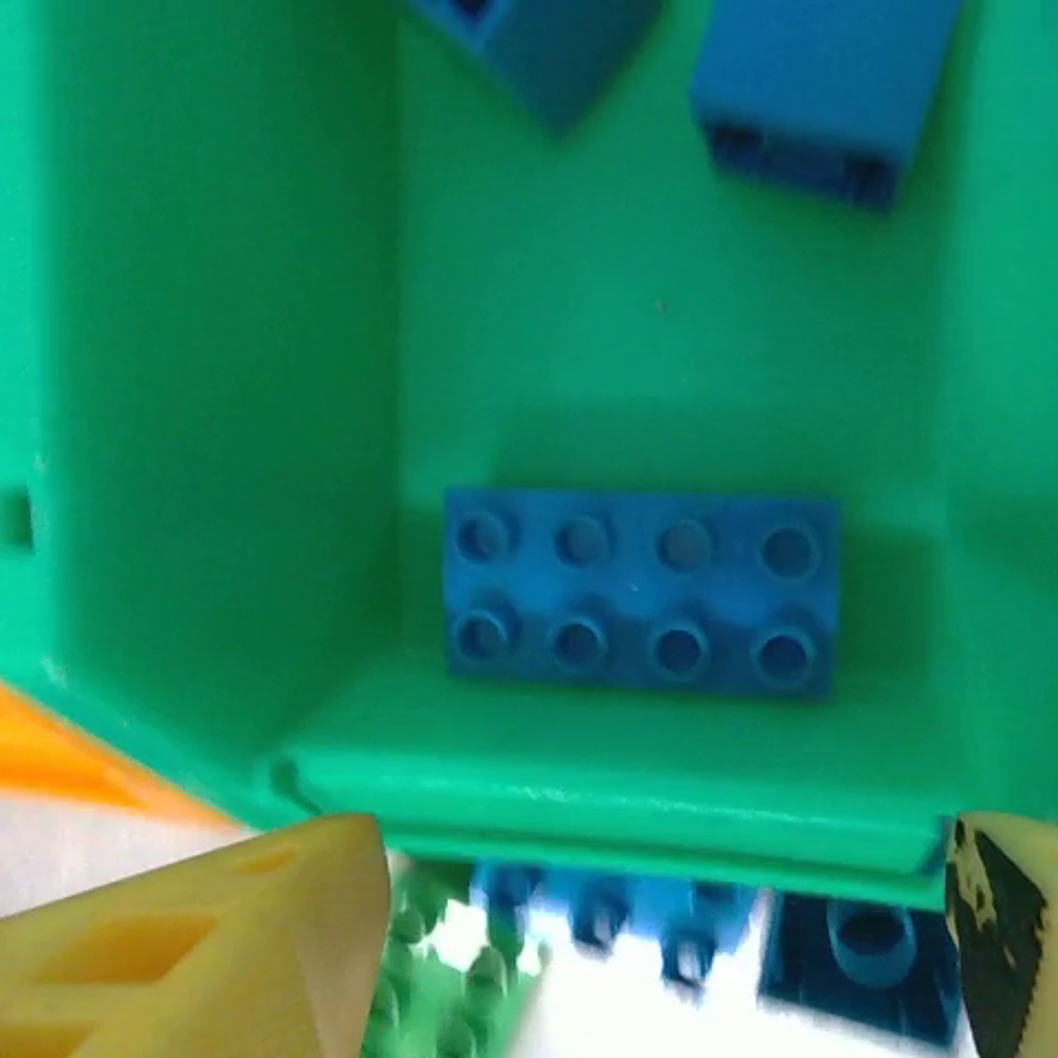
The distance between the lens and the blue eight-stud brick is fourteen centimetres.
Tip to tip, the blue eight-stud brick measures about six centimetres.
The estimated depth of the green bin from the camera is eleven centimetres.
Measured across, the blue eight-stud brick comes to three centimetres.
